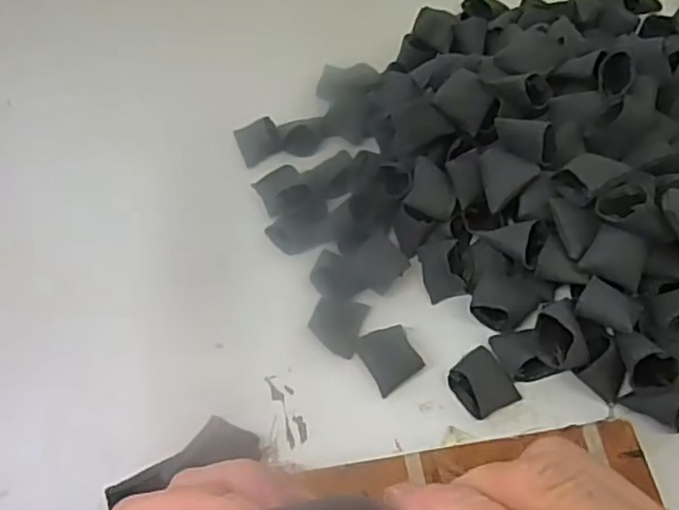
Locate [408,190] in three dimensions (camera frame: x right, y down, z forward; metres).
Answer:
(0.049, -0.046, 0.466)

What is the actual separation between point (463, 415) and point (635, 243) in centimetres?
15.4

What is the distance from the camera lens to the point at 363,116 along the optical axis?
54.2 cm

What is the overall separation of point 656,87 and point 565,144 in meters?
0.08

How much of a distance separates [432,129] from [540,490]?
0.36 m

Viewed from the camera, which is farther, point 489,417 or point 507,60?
point 507,60

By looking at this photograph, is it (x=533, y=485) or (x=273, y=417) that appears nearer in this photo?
(x=533, y=485)

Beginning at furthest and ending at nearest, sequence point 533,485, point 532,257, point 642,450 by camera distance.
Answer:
point 532,257
point 642,450
point 533,485

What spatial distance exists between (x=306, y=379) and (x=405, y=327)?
7.6cm

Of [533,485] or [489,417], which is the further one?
[489,417]

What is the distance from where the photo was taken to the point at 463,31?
1.781ft

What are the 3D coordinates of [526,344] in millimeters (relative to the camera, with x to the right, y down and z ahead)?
(123, 59, 426)

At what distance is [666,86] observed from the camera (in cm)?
47.9

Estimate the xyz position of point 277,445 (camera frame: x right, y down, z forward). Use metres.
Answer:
(-0.039, 0.121, 0.413)

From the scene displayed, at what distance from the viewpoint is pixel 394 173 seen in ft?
1.55

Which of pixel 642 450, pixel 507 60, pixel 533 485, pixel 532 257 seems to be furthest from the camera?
pixel 507 60

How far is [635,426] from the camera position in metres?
0.39

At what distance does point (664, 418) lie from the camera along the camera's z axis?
15.18 inches

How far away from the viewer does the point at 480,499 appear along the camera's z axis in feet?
0.49

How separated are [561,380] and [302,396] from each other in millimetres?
167

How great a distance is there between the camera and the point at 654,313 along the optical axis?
407mm

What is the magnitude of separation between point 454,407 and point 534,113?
223 mm

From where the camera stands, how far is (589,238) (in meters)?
0.42
